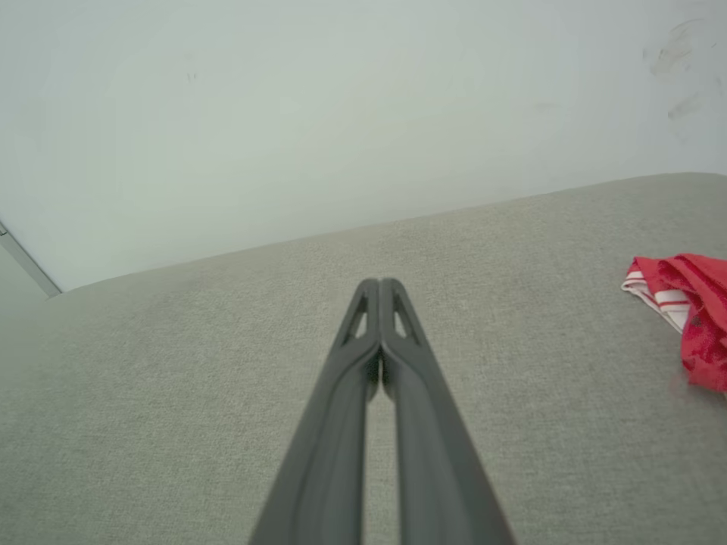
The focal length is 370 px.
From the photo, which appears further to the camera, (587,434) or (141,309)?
(141,309)

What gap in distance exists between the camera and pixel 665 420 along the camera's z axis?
0.655ft

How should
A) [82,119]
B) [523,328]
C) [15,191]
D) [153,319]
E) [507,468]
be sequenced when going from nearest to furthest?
[507,468] → [523,328] → [153,319] → [82,119] → [15,191]

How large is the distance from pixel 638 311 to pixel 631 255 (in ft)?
0.246

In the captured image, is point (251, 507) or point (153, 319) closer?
point (251, 507)

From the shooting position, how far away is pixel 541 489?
19.2 cm

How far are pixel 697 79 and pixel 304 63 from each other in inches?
23.23

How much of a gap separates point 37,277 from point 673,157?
4.664ft

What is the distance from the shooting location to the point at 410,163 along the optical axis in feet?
2.117

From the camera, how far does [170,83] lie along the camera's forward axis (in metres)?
0.635

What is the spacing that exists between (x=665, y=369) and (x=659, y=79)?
0.511 meters

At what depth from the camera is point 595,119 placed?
21.86 inches

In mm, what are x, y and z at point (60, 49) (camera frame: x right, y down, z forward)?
(-528, -389, 630)

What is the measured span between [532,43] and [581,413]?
1.728ft

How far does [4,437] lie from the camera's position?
1.115 feet

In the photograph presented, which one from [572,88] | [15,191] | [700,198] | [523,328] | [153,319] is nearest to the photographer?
[523,328]

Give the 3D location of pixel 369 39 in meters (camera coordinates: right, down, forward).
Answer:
(0.010, -0.351, 0.549)

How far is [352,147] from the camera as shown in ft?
2.120

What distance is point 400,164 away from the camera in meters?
0.650

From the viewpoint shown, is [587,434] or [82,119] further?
[82,119]

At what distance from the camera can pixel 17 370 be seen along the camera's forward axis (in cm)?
44.1

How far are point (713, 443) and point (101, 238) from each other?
106.8cm

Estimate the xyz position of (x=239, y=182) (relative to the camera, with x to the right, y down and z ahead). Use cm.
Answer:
(-23.9, -17.4, 72.1)
